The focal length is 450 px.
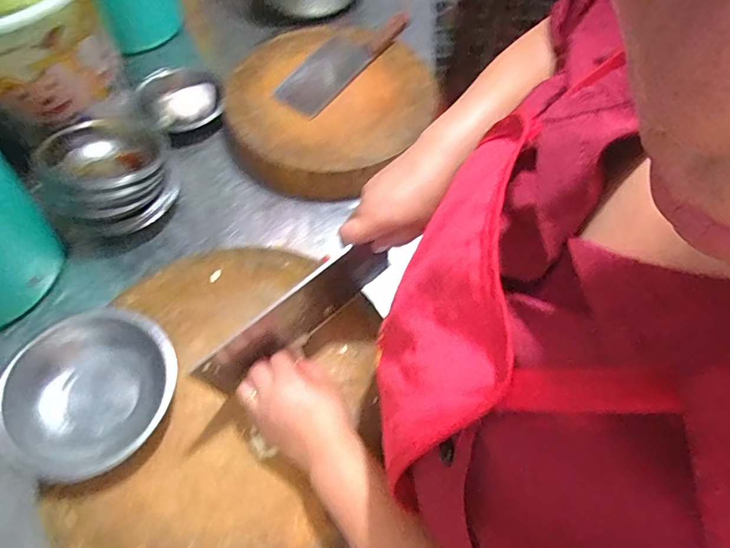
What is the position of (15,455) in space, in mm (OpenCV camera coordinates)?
(-319, 165, 408)

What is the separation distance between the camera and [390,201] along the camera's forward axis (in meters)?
0.401

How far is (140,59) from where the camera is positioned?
2.861 feet

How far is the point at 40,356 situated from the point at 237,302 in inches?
7.97

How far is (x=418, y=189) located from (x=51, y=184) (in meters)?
0.477

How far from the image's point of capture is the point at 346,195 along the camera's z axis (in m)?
0.730

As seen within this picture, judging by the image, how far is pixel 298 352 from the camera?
0.503 meters

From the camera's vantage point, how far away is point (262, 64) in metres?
0.793

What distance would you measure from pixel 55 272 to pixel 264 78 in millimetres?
446

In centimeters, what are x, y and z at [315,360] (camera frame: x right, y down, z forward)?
(-5.6, 9.7, 50.2)

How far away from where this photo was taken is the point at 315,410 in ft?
1.350

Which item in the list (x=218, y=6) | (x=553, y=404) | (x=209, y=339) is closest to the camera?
(x=553, y=404)

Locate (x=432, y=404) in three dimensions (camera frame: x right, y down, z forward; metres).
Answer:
(0.037, 0.072, 0.247)

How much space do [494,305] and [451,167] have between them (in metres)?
0.202

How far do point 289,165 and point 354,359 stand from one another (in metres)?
0.337

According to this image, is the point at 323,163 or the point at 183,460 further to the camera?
the point at 323,163

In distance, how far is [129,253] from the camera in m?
0.684

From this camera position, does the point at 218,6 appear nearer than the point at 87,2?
No

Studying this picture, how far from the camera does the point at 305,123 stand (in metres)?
0.728

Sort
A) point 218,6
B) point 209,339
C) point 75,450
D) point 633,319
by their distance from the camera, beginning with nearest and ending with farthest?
1. point 633,319
2. point 75,450
3. point 209,339
4. point 218,6

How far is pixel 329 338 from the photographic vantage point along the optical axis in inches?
20.53

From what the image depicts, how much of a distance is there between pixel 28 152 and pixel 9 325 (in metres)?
0.236

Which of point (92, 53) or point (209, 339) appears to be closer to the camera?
point (209, 339)
